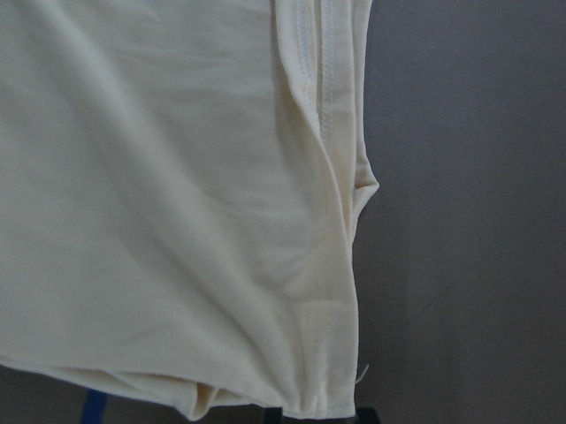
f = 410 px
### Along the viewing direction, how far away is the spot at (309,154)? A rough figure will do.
22 cm.

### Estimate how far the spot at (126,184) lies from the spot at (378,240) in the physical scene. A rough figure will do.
13 cm.

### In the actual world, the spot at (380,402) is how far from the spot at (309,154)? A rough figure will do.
13 cm.

